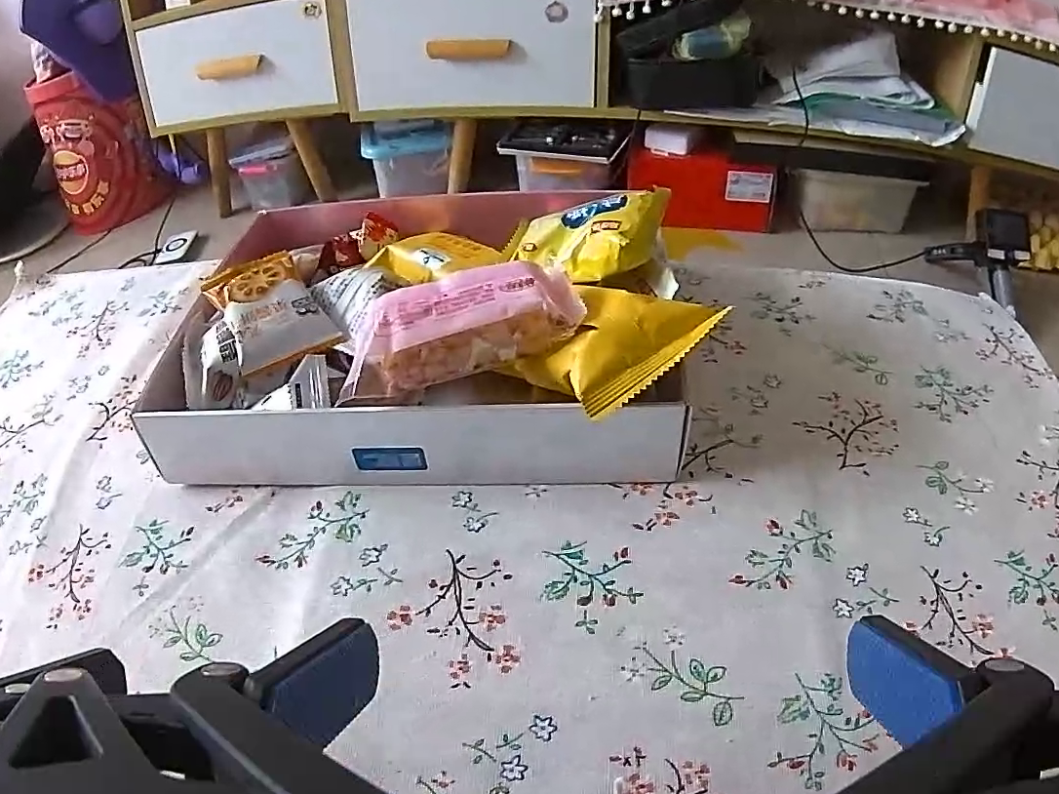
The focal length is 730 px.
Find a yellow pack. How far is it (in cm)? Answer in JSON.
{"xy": [631, 338], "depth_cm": 27.7}
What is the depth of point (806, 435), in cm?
34.2
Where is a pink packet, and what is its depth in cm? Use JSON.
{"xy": [469, 321], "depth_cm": 27.5}
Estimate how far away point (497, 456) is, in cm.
29.9
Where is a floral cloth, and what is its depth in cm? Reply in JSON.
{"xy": [637, 652], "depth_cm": 26.0}
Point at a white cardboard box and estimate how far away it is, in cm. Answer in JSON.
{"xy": [448, 440], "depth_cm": 29.1}
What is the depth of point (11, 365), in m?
0.374
